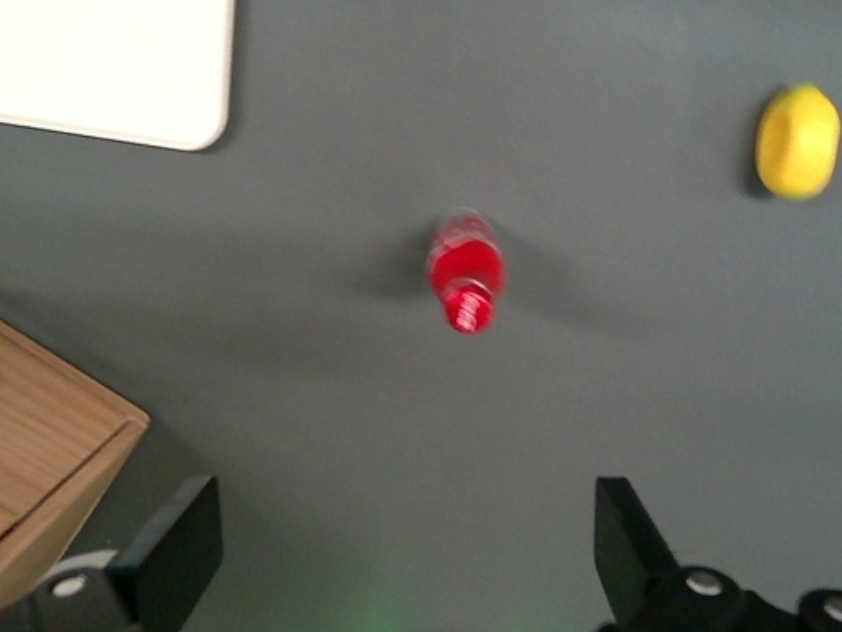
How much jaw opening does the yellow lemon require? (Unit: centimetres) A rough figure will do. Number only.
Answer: 6
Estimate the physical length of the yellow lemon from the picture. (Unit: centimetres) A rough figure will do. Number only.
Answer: 9
